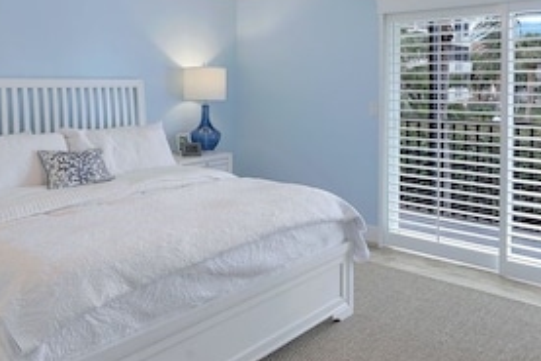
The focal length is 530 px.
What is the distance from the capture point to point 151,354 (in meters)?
2.20

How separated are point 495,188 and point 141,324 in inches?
116

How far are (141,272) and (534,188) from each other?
9.76ft

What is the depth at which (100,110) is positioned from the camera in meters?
4.26

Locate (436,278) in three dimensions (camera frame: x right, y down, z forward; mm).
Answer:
(1163, 662, 4083)

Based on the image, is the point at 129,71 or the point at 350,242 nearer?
the point at 350,242

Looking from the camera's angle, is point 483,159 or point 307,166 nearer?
point 483,159

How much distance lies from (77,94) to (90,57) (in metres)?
0.35

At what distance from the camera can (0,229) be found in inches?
92.5

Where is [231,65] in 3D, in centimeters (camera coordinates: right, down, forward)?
(-42, -121, 543)

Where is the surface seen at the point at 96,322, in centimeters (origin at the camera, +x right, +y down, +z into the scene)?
(-63, 50, 196)

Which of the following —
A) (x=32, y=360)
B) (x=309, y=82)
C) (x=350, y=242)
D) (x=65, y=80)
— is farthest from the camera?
(x=309, y=82)

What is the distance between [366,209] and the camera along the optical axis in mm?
4804

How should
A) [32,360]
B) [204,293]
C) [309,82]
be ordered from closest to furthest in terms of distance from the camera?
[32,360] → [204,293] → [309,82]

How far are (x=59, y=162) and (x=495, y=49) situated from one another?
124 inches

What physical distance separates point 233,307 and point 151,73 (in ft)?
9.14

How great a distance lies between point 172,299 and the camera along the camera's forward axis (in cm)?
223

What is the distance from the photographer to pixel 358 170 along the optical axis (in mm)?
4786

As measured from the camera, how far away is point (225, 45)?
5330mm

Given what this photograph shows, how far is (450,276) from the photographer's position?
13.6 ft

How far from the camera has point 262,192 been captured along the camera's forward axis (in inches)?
122

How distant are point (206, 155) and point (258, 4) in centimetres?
163

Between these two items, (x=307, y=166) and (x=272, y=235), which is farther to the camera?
(x=307, y=166)
